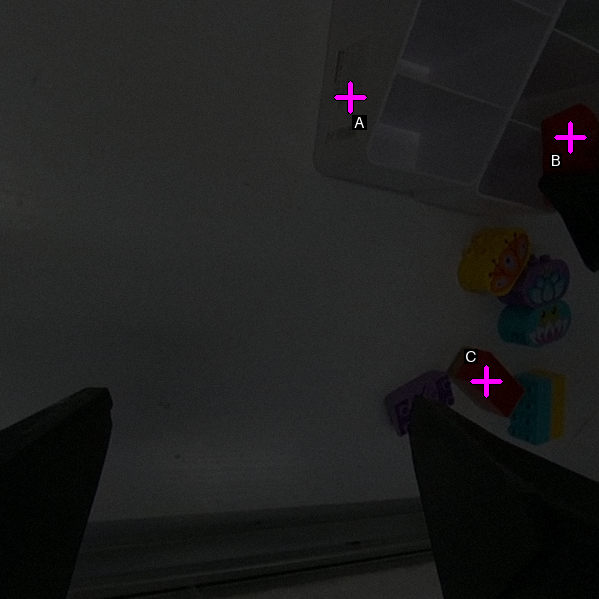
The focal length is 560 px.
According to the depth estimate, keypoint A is 36 centimetres from the camera.
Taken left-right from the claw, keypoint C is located 18 centimetres right.
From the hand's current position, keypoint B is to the right.
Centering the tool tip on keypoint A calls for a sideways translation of 5 centimetres right.
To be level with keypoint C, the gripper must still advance 20 centimetres.
